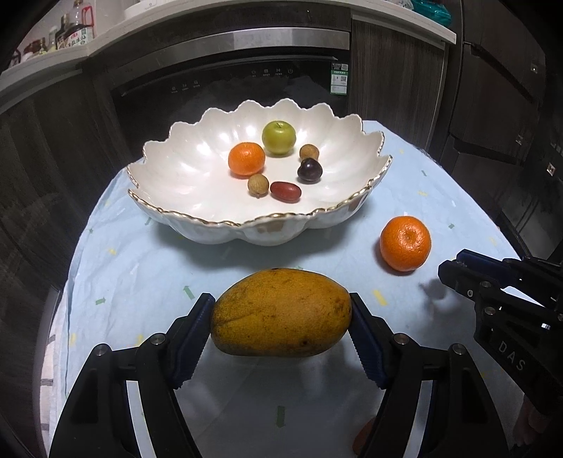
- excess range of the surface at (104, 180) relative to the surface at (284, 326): 30.8 centimeters
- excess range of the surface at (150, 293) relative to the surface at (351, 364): 3.9 centimeters
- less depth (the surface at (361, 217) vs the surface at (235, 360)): The surface at (235, 360)
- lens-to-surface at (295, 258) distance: 18.4 centimeters
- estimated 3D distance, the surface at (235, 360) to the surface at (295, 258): 9.7 centimeters
